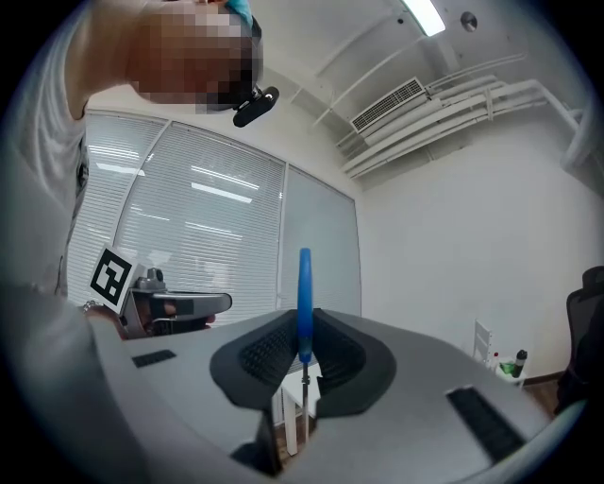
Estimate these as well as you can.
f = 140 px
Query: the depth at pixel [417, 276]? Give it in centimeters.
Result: About 127.9 cm.
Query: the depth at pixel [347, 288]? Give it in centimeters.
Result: About 150.8 cm.
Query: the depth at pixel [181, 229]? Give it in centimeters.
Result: About 70.7 cm.
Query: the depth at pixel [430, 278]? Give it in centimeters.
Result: About 116.3 cm.
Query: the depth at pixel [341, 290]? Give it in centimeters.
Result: About 143.7 cm.
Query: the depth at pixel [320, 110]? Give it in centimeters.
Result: About 166.9 cm.
